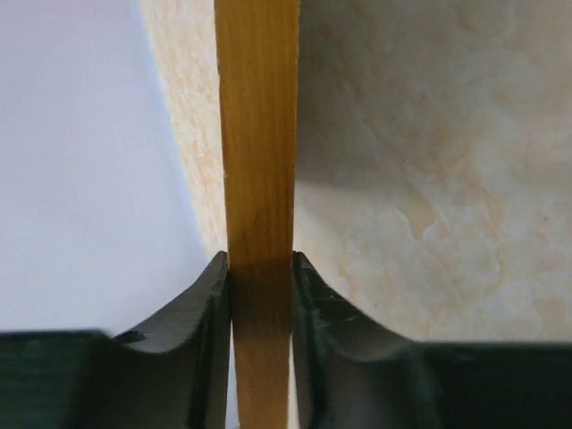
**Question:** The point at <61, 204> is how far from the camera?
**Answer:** 58.1 cm.

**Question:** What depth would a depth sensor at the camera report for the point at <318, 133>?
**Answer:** 34.4 cm.

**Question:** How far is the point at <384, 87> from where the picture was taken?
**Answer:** 27.4 cm.

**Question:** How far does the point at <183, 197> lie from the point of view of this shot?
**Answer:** 68.6 cm.

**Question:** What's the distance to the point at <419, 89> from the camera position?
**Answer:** 25.3 cm.

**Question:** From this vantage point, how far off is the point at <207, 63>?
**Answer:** 48.6 cm.

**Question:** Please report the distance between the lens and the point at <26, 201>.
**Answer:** 55.6 cm.

